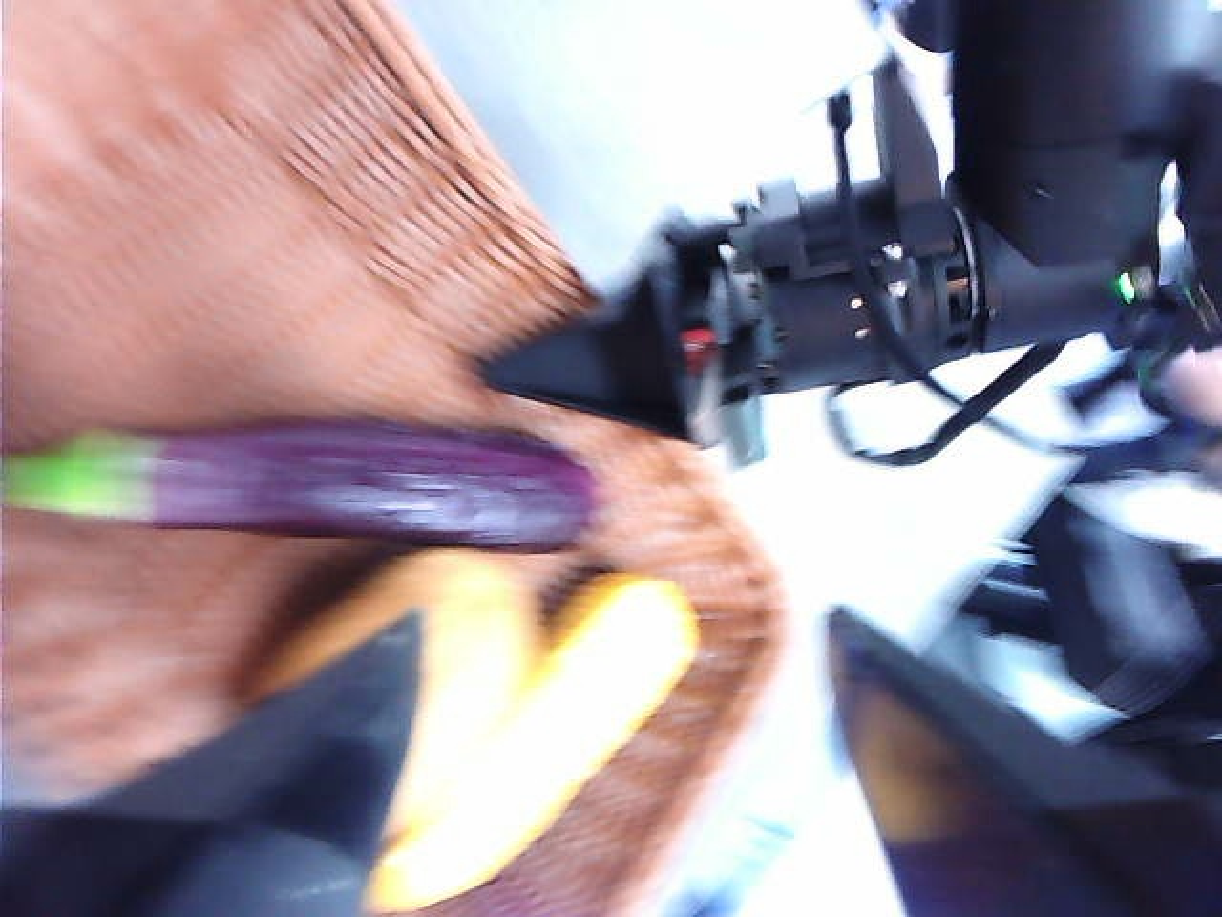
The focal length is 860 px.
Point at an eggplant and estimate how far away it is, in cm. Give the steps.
Pixel: (422, 486)
Edge pixels: (294, 533), (302, 422)
Size in the image = sqrt((302 - 294)^2 + (533 - 422)^2) = 111 px
True size ≈ 3.4 cm
Depth = focal length * true size / size in the image = 860 * 3.4 / 111 = 26.3 cm
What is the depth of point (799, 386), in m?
0.277
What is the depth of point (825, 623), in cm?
10.0
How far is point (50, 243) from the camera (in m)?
0.250
